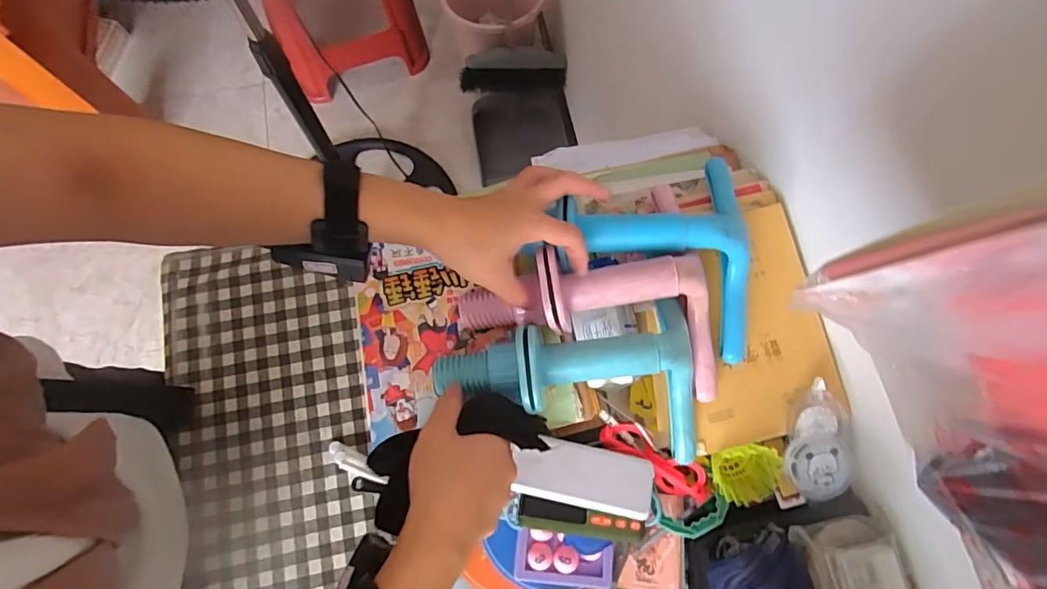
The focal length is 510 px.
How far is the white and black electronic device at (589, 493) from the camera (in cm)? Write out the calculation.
Edge pixels: (513, 482), (652, 502)
Real span ≈ 12.5 cm
Apparent span = sqrt((652 - 513)^2 + (502 - 482)^2) = 140 px
Distance = focal length * real span / apparent span = 510 * 12.5 / 140 = 45.5 cm
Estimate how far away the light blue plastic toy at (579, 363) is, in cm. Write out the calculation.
Edge pixels: (434, 392), (690, 343)
Real span ≈ 22.2 cm
Apparent span = sqrt((690 - 434)^2 + (392 - 343)^2) = 261 px
Distance = focal length * real span / apparent span = 510 * 22.2 / 261 = 43.4 cm
